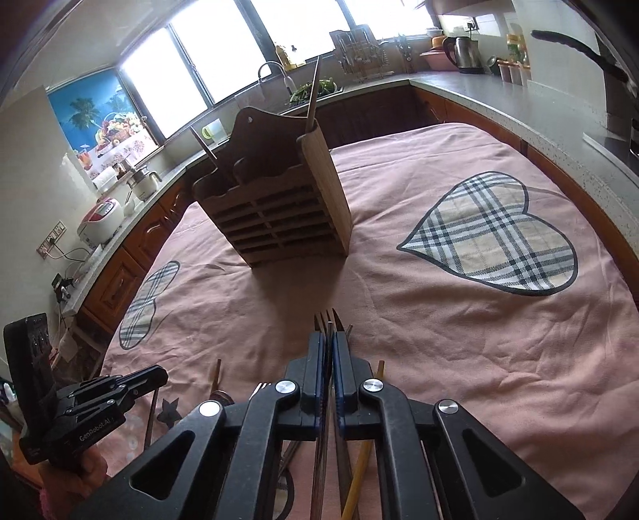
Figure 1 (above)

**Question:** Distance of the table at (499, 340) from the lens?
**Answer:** About 14.9 cm.

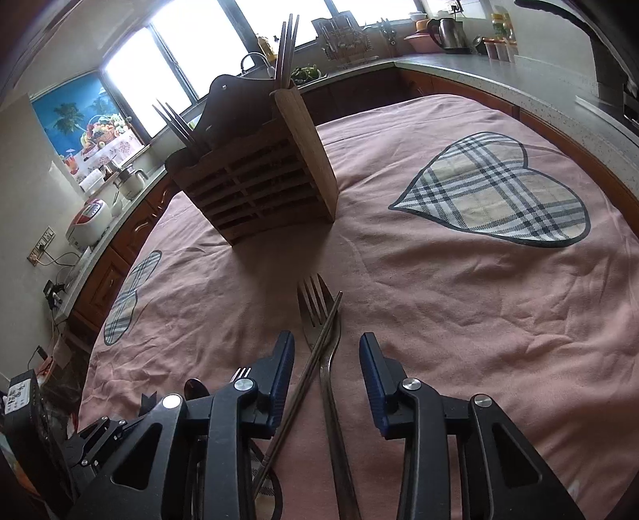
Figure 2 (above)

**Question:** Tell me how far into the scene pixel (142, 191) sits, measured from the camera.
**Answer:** About 105.6 cm.

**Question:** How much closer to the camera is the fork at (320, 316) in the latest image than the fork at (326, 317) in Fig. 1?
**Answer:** 5.3 cm.

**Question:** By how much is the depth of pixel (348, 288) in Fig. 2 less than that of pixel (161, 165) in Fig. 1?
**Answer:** 153.4 cm.

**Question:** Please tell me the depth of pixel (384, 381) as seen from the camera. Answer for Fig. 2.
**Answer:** About 8.1 cm.

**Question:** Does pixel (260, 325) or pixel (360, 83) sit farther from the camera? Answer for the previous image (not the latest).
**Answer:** Pixel (360, 83).

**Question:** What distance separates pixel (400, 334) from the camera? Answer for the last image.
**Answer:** About 14.3 cm.

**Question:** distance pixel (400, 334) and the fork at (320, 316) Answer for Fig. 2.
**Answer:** About 5.9 cm.

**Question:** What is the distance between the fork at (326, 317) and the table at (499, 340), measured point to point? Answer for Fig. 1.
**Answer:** About 15.3 cm.

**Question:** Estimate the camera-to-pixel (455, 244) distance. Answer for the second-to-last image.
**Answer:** About 22.5 cm.

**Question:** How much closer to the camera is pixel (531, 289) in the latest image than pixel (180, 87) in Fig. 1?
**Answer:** 129.4 cm.

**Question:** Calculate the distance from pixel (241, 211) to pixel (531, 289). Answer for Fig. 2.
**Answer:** About 27.0 cm.

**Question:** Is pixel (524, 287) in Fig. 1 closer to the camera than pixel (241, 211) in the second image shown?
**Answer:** Yep.

